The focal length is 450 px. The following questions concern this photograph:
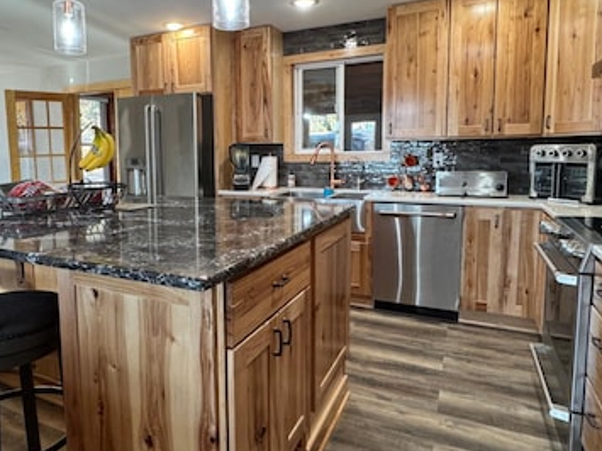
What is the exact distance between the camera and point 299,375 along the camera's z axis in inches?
65.6

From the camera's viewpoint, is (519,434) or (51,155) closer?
(519,434)

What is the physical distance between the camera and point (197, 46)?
3.65 m

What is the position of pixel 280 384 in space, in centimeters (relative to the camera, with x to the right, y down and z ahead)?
(-8, 50, 148)

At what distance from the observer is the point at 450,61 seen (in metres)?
3.34

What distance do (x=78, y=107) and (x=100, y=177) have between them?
96 cm

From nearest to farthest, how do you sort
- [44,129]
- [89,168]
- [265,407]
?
[265,407], [89,168], [44,129]

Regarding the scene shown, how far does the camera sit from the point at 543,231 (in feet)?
8.51

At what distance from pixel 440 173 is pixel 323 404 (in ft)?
7.22

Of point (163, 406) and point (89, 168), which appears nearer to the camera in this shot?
point (163, 406)

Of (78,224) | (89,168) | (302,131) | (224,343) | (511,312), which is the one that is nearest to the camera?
(224,343)

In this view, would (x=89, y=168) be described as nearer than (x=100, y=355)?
No

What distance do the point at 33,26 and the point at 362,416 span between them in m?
3.95

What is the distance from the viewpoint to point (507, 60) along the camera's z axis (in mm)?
3211

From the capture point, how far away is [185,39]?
367 cm

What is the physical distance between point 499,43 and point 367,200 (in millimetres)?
1390

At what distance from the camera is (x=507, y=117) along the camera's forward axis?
3266mm

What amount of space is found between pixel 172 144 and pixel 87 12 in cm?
123

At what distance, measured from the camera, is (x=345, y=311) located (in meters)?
2.22

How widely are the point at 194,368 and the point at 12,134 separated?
18.1ft

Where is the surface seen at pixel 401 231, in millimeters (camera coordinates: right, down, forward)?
(681, 29, 3326)

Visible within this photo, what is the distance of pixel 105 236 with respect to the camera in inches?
56.6

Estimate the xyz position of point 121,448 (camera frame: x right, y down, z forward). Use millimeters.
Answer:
(-523, 637, 1276)
